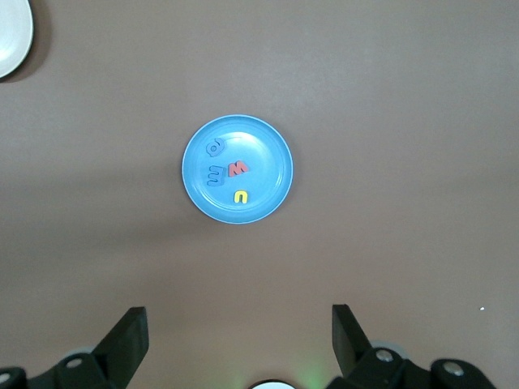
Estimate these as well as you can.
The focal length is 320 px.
The blue plate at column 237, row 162 relative to the end effector axis, up/down, as seen from the wrist camera?
Options: up 0.072 m | down 0.072 m
Answer: up 0.072 m
How far to the left or right of where the gripper is pointing is the blue plate?
Options: left 0.029 m | right 0.029 m
Answer: left 0.029 m
How far ahead of your fingertips is the blue plate, counting only the way the gripper faces?
Options: 0.199 m | 0.891 m | 0.421 m
Answer: 0.421 m
